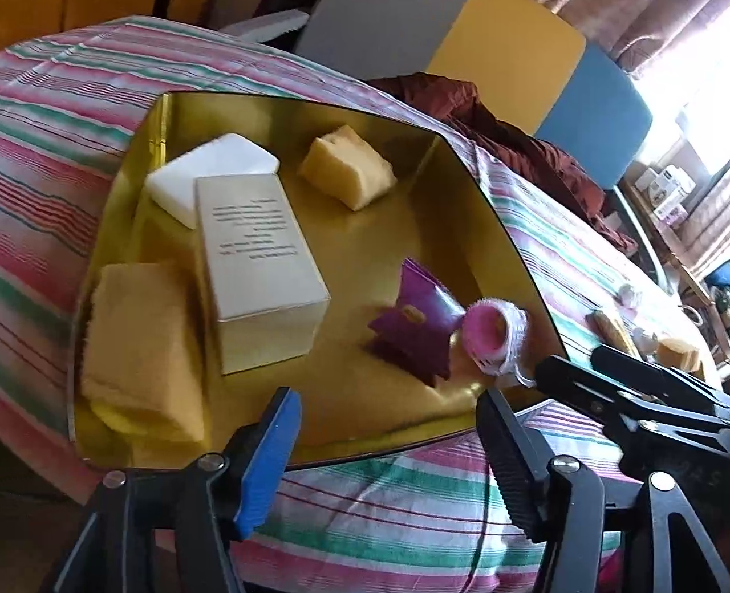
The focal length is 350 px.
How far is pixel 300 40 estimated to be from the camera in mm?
808

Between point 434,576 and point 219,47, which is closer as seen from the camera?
point 434,576

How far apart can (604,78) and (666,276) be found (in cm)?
76.9

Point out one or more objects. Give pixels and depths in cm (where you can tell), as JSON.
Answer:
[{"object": "pink hair roller", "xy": [488, 338], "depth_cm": 19.3}, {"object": "folded yellow towel", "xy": [141, 352], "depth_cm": 11.0}, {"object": "gold tray", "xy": [389, 231], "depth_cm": 28.7}, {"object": "white printed box", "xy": [260, 267], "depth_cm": 15.0}, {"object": "purple sachet", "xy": [417, 323], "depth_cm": 20.2}, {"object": "white block", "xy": [209, 169]}]

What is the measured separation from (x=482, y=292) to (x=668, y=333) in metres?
0.52

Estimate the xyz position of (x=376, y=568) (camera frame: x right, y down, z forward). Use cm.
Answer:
(0.3, 14.2, 14.3)

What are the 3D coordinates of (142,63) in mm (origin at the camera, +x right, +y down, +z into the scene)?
(-307, -313, 321)

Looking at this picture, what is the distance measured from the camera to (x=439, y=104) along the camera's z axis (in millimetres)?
555

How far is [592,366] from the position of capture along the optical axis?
7.67 inches

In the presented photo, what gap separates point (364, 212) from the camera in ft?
0.95

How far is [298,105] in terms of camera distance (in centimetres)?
27.0

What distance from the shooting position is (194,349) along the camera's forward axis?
0.14 metres

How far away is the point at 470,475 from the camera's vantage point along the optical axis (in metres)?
0.19

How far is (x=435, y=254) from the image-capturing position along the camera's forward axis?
29.2cm

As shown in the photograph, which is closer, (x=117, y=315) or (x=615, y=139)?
(x=117, y=315)

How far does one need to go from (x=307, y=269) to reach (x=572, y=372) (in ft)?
0.42

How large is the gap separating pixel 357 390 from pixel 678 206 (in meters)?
1.64
